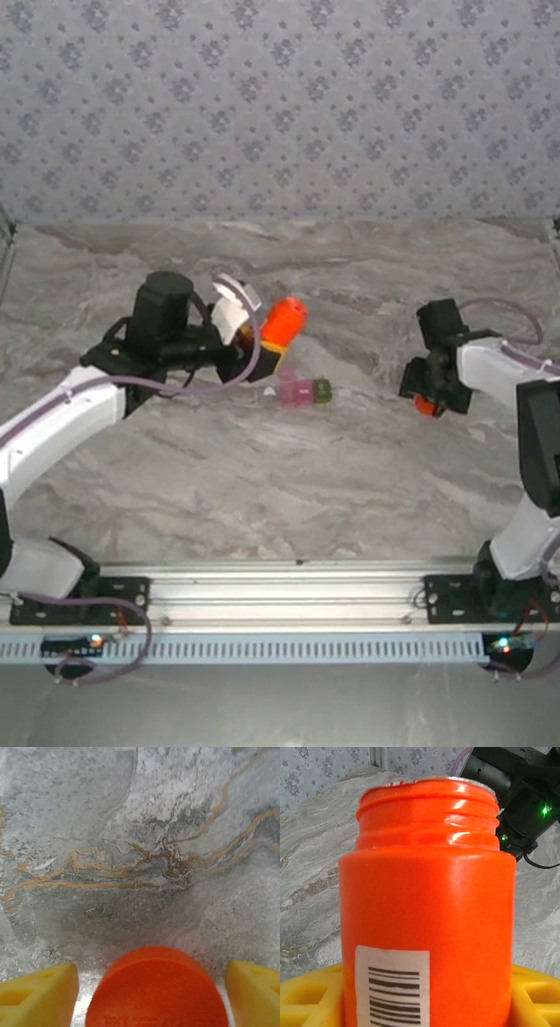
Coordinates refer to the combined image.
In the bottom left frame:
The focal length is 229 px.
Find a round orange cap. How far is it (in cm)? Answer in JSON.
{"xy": [157, 992], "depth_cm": 7.7}
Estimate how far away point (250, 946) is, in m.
0.095
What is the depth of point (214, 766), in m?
0.083
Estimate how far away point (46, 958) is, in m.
0.100
